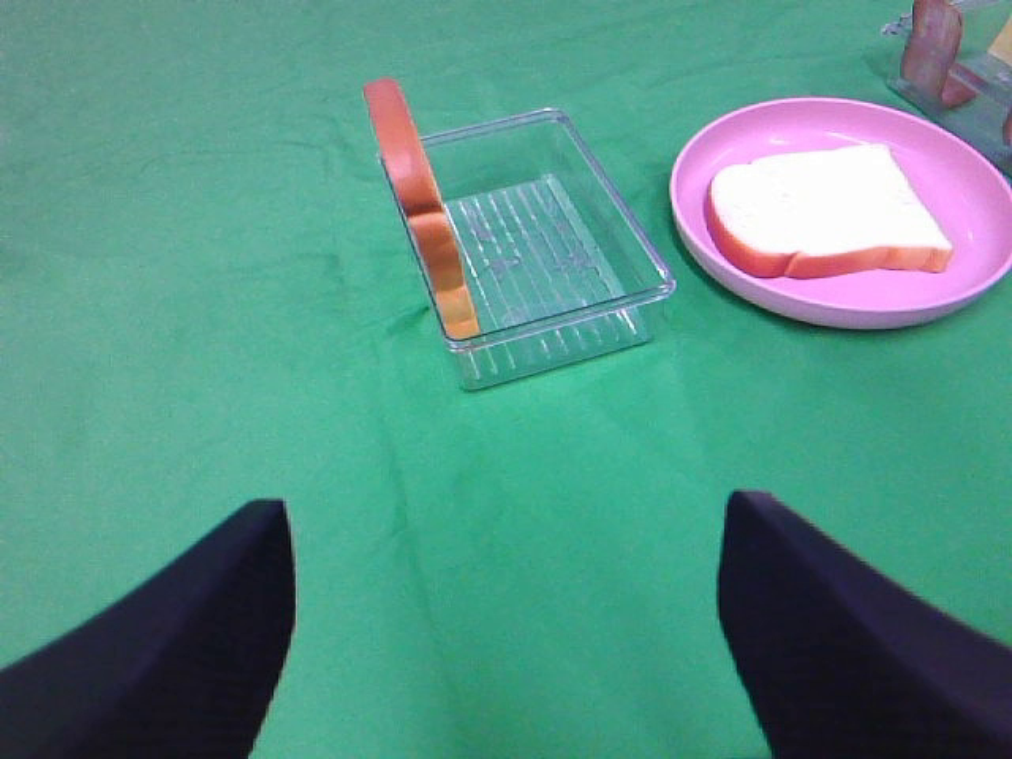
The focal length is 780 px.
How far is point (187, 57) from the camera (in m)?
0.710
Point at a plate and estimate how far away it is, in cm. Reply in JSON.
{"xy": [954, 181], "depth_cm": 52.2}
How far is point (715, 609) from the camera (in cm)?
35.9
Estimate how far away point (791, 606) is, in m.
0.096
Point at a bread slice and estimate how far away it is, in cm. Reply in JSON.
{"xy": [807, 214], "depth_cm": 49.7}
